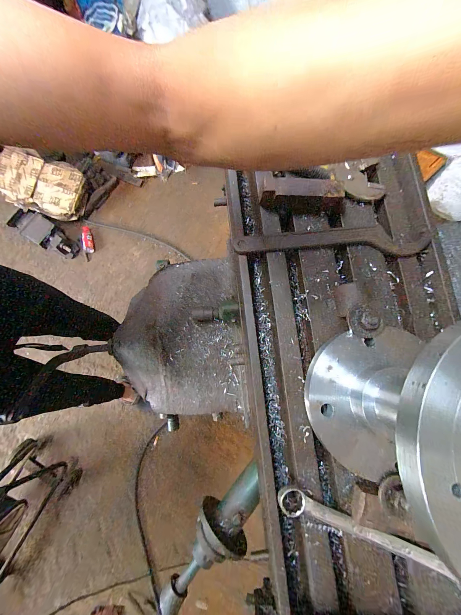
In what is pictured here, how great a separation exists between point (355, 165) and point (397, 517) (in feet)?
1.337

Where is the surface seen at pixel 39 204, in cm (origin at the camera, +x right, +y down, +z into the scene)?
(-97.1, -52.5, 113.9)

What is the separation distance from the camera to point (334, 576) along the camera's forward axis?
0.880 ft

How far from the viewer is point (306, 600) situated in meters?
0.256

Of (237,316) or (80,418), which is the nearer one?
(237,316)

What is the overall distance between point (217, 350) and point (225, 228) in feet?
3.248

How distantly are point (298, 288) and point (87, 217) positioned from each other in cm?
136.2

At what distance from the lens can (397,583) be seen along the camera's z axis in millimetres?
266

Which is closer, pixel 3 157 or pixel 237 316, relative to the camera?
pixel 237 316

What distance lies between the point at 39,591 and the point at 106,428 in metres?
0.708

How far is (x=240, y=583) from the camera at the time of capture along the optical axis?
110.1 centimetres

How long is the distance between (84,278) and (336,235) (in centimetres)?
132.4

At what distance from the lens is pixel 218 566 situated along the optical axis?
1186mm

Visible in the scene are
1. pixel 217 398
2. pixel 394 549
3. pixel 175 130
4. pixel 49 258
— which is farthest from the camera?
pixel 49 258

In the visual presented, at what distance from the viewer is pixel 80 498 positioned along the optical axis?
1.113 meters

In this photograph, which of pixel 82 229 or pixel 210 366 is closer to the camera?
pixel 210 366

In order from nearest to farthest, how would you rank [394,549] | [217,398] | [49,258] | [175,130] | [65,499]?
1. [175,130]
2. [394,549]
3. [217,398]
4. [65,499]
5. [49,258]

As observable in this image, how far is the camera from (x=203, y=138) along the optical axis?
0.540 feet

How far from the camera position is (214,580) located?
1138 millimetres

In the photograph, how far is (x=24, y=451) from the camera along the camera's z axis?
105.6 centimetres

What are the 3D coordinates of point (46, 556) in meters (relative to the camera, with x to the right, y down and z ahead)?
(-0.902, 1.207, 1.149)

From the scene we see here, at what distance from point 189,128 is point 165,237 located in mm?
1210

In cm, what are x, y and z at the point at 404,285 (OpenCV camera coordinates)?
(22.7, -3.2, 32.3)
